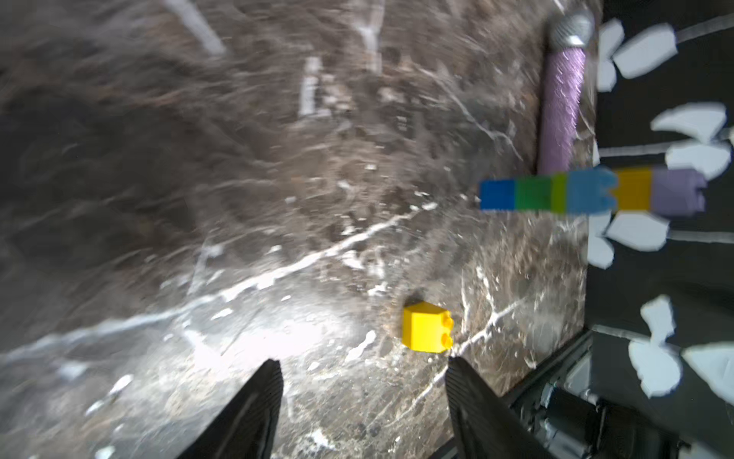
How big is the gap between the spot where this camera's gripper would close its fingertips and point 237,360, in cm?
9.9

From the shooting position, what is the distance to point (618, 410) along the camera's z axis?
1.175 ft

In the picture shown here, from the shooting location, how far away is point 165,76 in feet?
0.421

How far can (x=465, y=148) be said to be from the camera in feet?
0.925

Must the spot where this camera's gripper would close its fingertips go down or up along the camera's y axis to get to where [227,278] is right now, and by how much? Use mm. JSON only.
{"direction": "up", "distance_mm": 20}

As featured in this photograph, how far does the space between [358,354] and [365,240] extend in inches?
3.42

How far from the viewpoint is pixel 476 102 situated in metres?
0.290

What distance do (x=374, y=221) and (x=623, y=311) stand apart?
2.403 ft

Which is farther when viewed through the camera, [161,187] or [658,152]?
[658,152]

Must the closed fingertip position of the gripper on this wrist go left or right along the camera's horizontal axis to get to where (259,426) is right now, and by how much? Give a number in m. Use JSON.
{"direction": "left", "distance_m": 0.030}

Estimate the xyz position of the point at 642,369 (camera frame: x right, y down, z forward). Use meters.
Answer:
(0.627, 0.304, 0.569)

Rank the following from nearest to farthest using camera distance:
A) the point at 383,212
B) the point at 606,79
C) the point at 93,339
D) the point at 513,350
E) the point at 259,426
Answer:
the point at 259,426 < the point at 93,339 < the point at 383,212 < the point at 513,350 < the point at 606,79

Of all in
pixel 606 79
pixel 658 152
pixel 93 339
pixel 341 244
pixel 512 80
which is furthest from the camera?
pixel 606 79

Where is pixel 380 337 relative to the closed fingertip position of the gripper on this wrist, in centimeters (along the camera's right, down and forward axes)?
(1.8, 4.2, 12.7)

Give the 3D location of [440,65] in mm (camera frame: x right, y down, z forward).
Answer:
(78, -144, 252)

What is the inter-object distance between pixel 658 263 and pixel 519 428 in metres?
0.773

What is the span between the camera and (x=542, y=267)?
429 millimetres

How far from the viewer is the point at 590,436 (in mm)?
372

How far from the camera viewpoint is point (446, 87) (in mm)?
258

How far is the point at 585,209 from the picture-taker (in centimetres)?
19.2

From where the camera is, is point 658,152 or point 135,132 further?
point 658,152

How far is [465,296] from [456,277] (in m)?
0.030

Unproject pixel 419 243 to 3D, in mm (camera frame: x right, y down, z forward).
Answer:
(57, 18, 246)

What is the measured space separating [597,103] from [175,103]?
0.861 meters

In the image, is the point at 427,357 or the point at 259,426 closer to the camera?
the point at 259,426

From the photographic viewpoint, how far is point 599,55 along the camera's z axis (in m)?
0.620

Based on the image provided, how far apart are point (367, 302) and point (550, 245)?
0.403 metres
